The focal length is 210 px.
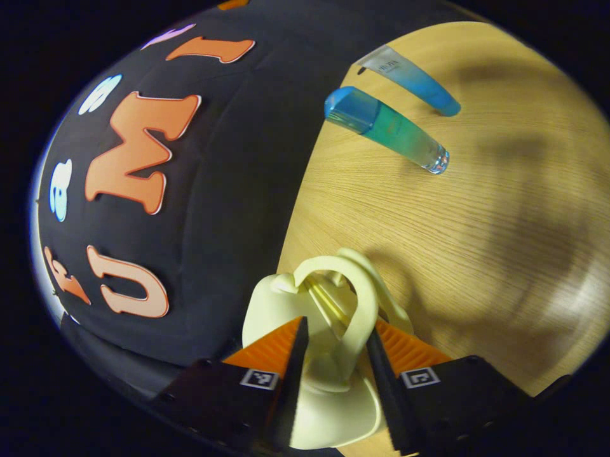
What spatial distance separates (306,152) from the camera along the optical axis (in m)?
0.619

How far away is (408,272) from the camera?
22.3 centimetres

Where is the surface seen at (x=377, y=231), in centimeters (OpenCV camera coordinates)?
(10.8, 0.5, 29.3)

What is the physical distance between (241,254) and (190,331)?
17.64 inches

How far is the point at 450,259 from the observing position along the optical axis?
17.2 cm

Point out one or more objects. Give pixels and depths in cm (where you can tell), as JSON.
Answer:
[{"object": "wooden table", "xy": [499, 221], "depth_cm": 12.4}, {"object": "blue-green bottle", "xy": [389, 131], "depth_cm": 14.4}, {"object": "clear-to-blue tube", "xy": [410, 80]}, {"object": "small cream suitcase", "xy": [273, 311]}]

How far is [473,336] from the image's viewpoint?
0.120 m

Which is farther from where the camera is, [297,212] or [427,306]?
[297,212]

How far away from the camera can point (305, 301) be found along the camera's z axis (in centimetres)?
20.1

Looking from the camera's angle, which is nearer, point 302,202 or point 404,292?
point 404,292

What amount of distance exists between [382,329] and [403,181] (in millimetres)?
227

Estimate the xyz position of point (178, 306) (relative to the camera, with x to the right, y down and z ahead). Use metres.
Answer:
(-0.471, 0.309, 0.580)

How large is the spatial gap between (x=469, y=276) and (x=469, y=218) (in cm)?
6.9

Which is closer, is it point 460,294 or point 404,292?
point 460,294

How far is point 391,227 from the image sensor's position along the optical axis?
0.870 ft

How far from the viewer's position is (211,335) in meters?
0.669

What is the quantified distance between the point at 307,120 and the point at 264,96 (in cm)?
17.1

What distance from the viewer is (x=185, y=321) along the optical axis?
606mm
